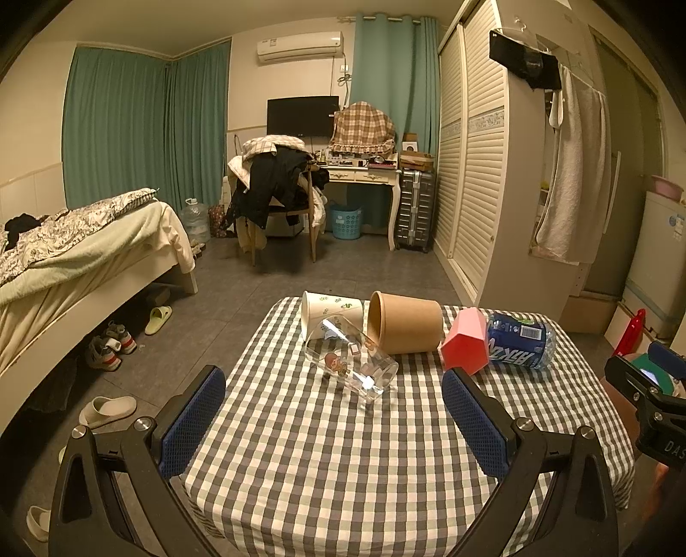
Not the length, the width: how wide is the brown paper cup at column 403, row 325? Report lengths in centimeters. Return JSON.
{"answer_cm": 7.5}
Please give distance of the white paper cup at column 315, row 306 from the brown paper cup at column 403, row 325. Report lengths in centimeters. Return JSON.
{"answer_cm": 12.1}
